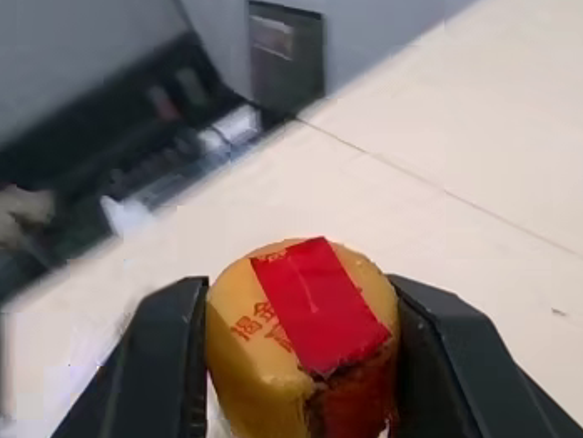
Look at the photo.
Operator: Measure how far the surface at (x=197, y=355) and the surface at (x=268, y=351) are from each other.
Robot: 0.9 centimeters
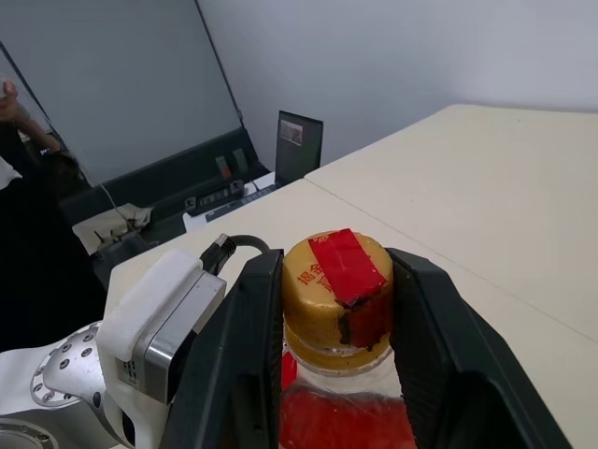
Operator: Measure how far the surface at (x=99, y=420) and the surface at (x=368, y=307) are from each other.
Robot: 17.1 centimeters
